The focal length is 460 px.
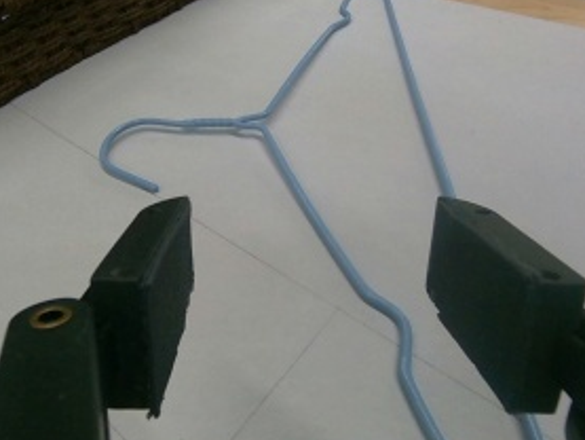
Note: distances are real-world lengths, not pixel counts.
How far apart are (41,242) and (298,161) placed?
0.14 m

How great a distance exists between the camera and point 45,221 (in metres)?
0.24

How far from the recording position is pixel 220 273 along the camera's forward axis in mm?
212

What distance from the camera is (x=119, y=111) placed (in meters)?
0.31

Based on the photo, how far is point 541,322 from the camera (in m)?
0.07

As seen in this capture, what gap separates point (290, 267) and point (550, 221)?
0.411 feet

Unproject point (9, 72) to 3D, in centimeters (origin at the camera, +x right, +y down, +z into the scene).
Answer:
(-20.2, -10.5, 31.2)

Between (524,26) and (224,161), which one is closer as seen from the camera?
(224,161)

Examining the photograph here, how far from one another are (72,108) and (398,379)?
10.74 inches

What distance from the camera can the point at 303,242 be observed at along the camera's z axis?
8.76 inches

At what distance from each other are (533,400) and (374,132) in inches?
8.39

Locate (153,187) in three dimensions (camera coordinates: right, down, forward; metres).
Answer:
(-0.077, -0.018, 0.250)

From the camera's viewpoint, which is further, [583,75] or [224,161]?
[583,75]

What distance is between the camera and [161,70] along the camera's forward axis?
33.8cm

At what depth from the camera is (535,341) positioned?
75mm

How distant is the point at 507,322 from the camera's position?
79 mm

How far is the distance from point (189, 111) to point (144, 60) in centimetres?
8.6

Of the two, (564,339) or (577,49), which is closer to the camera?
(564,339)

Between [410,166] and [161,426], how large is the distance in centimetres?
17.7

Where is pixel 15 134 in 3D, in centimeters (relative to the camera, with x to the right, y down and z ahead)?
(-18.6, -5.7, 29.5)

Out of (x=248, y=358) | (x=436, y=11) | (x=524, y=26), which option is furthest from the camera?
(x=436, y=11)

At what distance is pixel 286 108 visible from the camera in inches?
11.63

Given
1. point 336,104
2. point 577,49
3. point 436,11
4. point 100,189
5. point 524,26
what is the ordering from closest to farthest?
point 100,189 → point 336,104 → point 577,49 → point 524,26 → point 436,11
